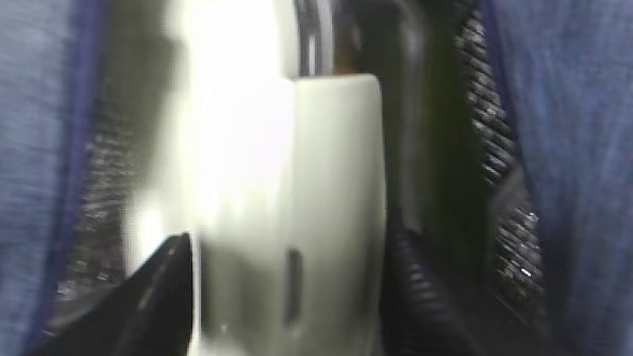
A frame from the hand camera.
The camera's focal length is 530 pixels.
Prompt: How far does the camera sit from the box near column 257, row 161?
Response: ~10.2 centimeters

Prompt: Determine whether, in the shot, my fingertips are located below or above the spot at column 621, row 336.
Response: above

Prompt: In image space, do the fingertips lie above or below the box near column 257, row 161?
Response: below

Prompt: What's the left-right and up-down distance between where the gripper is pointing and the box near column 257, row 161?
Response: left: 0.6 centimeters, up: 2.9 centimeters

